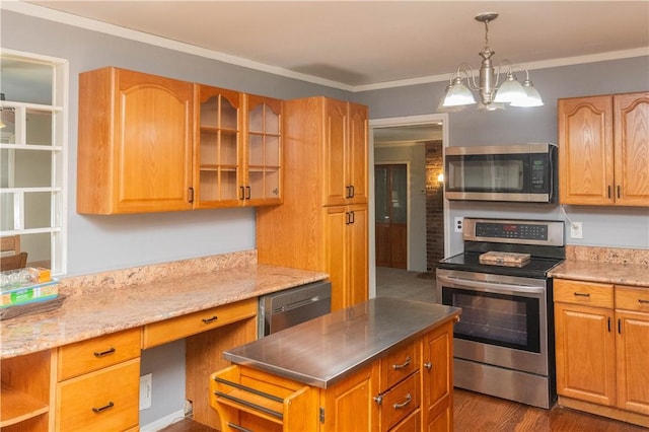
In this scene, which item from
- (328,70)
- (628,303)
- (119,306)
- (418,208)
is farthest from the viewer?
(418,208)

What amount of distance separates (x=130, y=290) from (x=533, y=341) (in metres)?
2.52

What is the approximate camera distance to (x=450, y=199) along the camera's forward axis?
3.73 m

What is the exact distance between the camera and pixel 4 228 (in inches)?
96.8

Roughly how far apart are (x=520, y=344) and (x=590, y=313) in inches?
18.5

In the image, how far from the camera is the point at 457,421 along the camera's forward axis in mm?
2994

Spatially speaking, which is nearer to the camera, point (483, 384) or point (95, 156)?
point (95, 156)

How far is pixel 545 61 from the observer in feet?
11.6

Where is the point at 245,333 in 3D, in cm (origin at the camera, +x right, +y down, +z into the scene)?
(-47, 70, 285)

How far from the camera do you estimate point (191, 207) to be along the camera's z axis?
2.83 metres

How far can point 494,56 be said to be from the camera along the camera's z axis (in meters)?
3.41

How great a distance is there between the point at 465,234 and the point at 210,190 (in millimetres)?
2089

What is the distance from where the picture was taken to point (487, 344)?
129 inches

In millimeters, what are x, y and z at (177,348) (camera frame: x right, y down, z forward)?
(-946, 855, 3098)

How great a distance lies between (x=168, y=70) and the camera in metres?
3.02

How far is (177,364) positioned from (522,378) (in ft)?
7.42

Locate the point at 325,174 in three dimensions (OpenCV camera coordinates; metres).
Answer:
(0.00, -0.28, 3.33)

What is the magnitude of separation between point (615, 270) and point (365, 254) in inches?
66.9

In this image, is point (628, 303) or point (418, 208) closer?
point (628, 303)

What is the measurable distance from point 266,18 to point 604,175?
7.67 feet

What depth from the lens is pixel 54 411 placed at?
6.35ft

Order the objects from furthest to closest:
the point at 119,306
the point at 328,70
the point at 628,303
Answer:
1. the point at 328,70
2. the point at 628,303
3. the point at 119,306

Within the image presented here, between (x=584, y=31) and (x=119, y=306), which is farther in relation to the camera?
(x=584, y=31)
